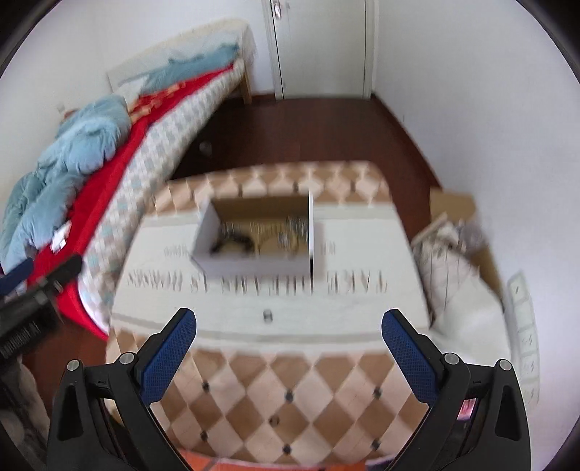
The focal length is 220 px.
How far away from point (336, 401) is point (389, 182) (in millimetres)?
1114

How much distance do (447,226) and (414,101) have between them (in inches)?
38.40

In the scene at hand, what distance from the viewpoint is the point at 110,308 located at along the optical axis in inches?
15.38

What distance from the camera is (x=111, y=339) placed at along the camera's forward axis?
0.304 metres

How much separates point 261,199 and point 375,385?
34.1 centimetres

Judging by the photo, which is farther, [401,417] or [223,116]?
[223,116]

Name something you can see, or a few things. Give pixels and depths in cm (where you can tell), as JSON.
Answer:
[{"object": "white cardboard box", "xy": [253, 268], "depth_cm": 32.3}, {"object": "black band", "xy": [231, 238]}, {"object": "small ring", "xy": [268, 315]}]

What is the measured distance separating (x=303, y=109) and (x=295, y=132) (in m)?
0.437

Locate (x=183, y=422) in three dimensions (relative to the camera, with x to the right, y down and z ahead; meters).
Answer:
(-0.158, 0.268, 0.231)

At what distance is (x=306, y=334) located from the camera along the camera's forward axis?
30.2 centimetres

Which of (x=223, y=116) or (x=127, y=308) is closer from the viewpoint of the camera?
(x=127, y=308)

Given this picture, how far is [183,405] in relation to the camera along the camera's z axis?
24.7cm

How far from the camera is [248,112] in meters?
1.708

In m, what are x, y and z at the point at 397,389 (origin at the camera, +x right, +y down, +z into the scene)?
(0.154, 0.203, 0.240)

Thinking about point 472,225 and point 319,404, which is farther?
point 472,225

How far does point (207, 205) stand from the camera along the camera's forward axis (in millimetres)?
361

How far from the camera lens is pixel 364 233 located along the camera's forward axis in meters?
0.386

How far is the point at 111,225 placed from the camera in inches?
17.79
